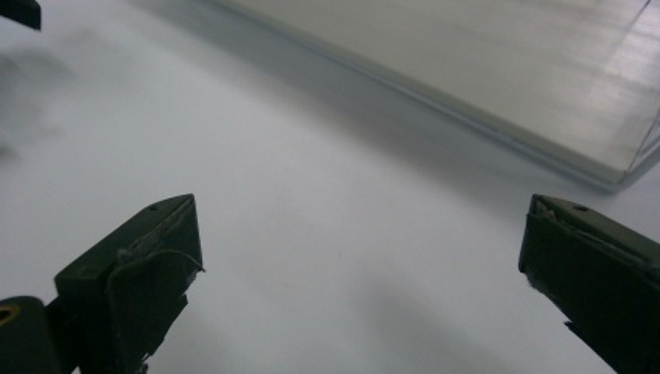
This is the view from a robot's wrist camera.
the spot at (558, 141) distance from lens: 17.1cm
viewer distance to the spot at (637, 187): 17.0cm
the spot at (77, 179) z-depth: 20.8cm
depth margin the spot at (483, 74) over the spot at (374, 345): 6.4cm
